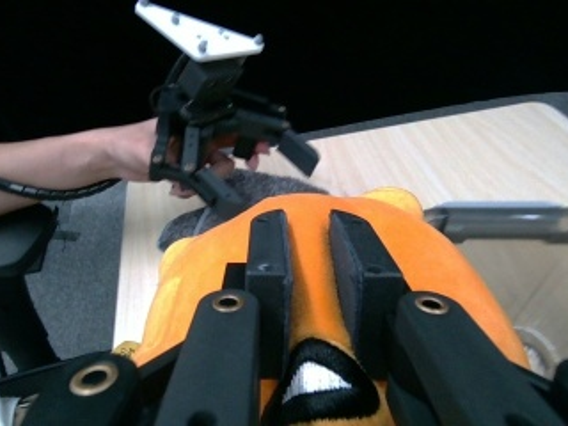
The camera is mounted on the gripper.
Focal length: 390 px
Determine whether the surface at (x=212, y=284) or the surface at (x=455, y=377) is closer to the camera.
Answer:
surface at (x=455, y=377)
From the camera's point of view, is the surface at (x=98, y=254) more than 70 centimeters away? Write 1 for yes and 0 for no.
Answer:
1
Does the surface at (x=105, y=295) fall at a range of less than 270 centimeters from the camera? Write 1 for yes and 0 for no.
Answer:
1
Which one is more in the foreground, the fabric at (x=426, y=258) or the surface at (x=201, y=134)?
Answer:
fabric at (x=426, y=258)
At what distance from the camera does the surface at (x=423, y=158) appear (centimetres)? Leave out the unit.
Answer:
50.0
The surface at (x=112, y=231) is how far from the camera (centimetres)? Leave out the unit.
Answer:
134.0
